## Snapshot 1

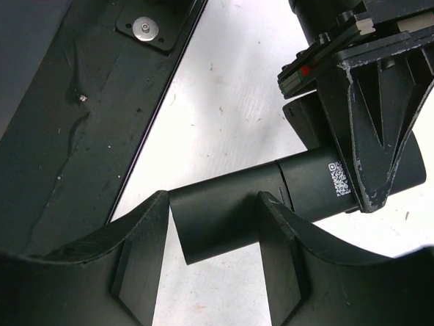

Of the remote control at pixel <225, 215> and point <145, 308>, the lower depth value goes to point <145, 308>.
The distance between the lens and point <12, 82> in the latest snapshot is 12 in.
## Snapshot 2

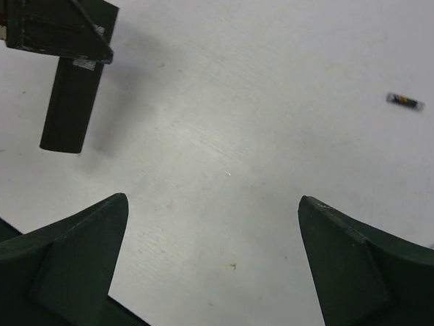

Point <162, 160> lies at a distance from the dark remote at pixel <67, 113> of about 5 in.
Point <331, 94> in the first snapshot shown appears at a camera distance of 6 in.
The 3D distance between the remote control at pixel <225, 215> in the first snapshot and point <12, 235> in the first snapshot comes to 10 in.
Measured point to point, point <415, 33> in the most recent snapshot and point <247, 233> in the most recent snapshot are 13 in apart.
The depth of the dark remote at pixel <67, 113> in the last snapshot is 11 in.
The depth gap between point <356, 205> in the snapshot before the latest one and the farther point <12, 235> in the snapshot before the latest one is 5 in.
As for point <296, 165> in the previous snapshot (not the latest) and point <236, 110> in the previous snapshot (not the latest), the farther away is point <236, 110> in the previous snapshot (not the latest).
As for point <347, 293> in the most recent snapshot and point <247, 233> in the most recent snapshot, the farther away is point <247, 233> in the most recent snapshot.
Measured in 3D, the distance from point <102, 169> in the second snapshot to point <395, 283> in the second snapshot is 13 in.
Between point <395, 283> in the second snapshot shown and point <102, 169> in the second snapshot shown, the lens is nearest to point <395, 283> in the second snapshot shown.
